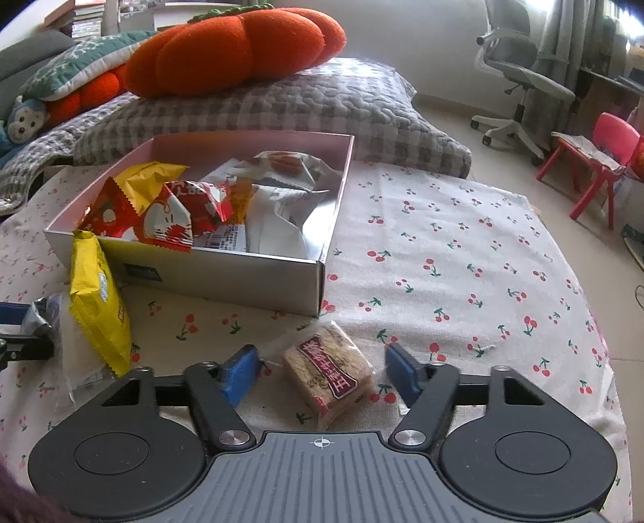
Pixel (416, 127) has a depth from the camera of 32.3 cm.
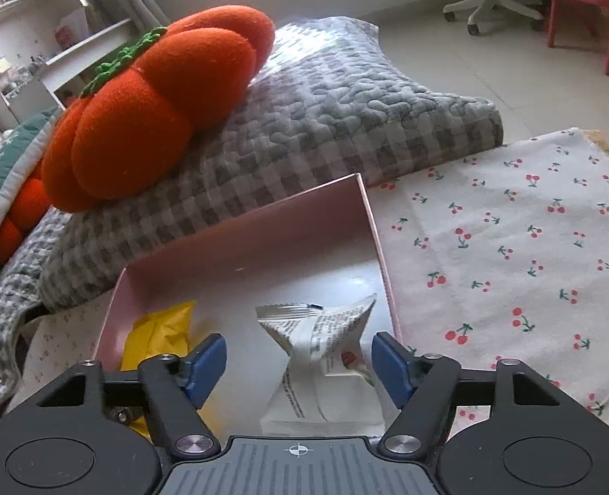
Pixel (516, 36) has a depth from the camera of 109.8 cm.
